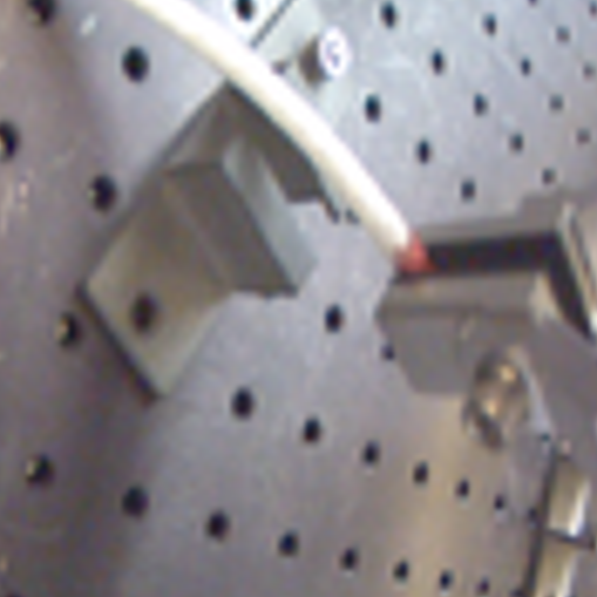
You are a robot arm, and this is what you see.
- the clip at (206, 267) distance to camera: 16.8 centimeters
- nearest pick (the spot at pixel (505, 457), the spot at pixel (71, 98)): the spot at pixel (71, 98)
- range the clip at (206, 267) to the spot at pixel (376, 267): 6.1 centimeters
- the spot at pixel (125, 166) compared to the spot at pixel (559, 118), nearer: the spot at pixel (125, 166)
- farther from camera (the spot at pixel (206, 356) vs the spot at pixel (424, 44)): the spot at pixel (424, 44)
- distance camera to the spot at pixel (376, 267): 21.0 centimeters
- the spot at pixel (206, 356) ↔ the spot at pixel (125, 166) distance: 4.0 centimeters
